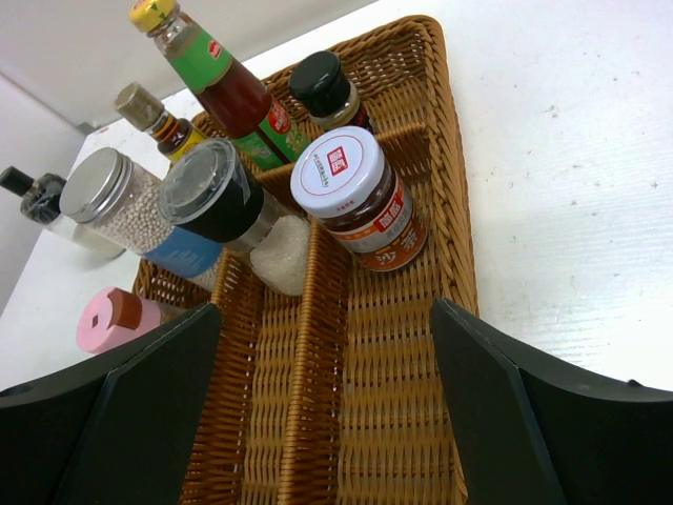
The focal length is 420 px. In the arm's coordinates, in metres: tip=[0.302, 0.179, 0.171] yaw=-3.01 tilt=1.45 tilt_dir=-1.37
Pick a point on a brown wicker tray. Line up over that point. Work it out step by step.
Brown wicker tray: at (326, 409)
Where the gripper would land: (446, 394)
Gap right in the image ~ -0.074 m
Gap up in the image ~ -0.003 m
Image right, in the arm's axes = (cos(yaw), sin(yaw)) = (cos(-3.01), sin(-3.01)) = (-0.991, -0.131)
Image up, in the arm's axes = (-sin(yaw), cos(yaw)) = (0.131, -0.991)
Move = gap right * image right + gap up * image up = -0.074 * (-0.991, -0.131) + (-0.003) * (0.131, -0.991) = (0.073, 0.013) m
New position = tip + move = (0.302, 0.179) + (0.073, 0.013) = (0.375, 0.192) m
Length of the move = sqrt(0.073**2 + 0.013**2) = 0.074 m
Lined up before the move (within 0.02 m)? 0.074 >= 0.02, so no
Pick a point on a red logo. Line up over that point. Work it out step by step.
Red logo: at (338, 157)
Where the gripper would land: (446, 394)
Gap right in the image ~ -0.017 m
Gap up in the image ~ 0.122 m
Image right, in the arm's axes = (cos(yaw), sin(yaw)) = (cos(-3.01), sin(-3.01)) = (-0.991, -0.131)
Image up, in the arm's axes = (-sin(yaw), cos(yaw)) = (0.131, -0.991)
Move = gap right * image right + gap up * image up = -0.017 * (-0.991, -0.131) + 0.122 * (0.131, -0.991) = (0.033, -0.119) m
New position = tip + move = (0.302, 0.179) + (0.033, -0.119) = (0.335, 0.060) m
Length of the move = sqrt(0.033**2 + (-0.119)**2) = 0.123 m
Lined up before the move (within 0.02 m)? 0.123 >= 0.02, so no
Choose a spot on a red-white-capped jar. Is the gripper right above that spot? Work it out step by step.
Red-white-capped jar: at (344, 183)
Where the gripper would land: (446, 394)
Gap right in the image ~ -0.014 m
Gap up in the image ~ 0.101 m
Image right, in the arm's axes = (cos(yaw), sin(yaw)) = (cos(-3.01), sin(-3.01)) = (-0.991, -0.131)
Image up, in the arm's axes = (-sin(yaw), cos(yaw)) = (0.131, -0.991)
Move = gap right * image right + gap up * image up = -0.014 * (-0.991, -0.131) + 0.101 * (0.131, -0.991) = (0.027, -0.098) m
New position = tip + move = (0.302, 0.179) + (0.027, -0.098) = (0.329, 0.081) m
Length of the move = sqrt(0.027**2 + (-0.098)**2) = 0.102 m
Lined up (within 0.02 m)? 0.102 >= 0.02, so no
